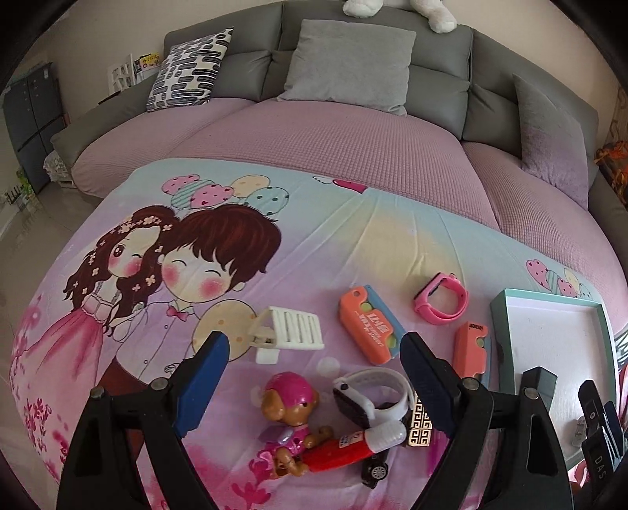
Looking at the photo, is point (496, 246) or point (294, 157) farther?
point (294, 157)

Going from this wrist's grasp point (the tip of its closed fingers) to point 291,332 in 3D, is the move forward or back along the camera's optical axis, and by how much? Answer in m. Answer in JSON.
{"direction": "forward", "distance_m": 0.034}

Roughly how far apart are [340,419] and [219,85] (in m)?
1.134

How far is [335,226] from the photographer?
0.283m

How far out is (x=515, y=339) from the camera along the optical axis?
194mm

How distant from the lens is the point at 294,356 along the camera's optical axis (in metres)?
0.197

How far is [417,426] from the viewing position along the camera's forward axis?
15.0cm

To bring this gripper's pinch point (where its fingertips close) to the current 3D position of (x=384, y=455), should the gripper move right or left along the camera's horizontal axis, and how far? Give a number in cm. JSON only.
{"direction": "right", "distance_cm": 5.2}

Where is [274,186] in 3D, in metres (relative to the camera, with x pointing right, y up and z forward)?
(-0.055, 0.121, 0.329)

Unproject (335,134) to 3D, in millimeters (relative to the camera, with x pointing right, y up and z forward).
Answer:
(49, 290, 455)

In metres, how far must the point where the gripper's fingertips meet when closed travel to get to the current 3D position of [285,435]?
0.076

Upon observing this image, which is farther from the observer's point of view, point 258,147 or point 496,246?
point 258,147

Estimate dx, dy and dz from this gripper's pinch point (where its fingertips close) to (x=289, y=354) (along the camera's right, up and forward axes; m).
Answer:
(-0.019, -0.038, 0.068)

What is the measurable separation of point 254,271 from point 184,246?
97 mm

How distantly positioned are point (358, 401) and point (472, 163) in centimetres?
73.2

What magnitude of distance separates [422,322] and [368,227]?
12.9 cm

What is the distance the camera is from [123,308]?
0.686 feet

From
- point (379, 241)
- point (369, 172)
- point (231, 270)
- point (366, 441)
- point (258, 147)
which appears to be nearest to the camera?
point (366, 441)

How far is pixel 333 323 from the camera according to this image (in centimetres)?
21.5

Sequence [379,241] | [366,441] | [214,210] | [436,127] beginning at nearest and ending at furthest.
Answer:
[366,441], [379,241], [214,210], [436,127]

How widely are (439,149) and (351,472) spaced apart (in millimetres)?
627

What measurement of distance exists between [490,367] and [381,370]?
13.1 cm

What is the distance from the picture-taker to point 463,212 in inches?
14.10

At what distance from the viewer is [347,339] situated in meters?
0.206

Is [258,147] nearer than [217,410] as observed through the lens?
No

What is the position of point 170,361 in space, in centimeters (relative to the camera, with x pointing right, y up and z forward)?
(-13.2, -8.5, 18.5)

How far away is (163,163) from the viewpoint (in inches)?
15.47
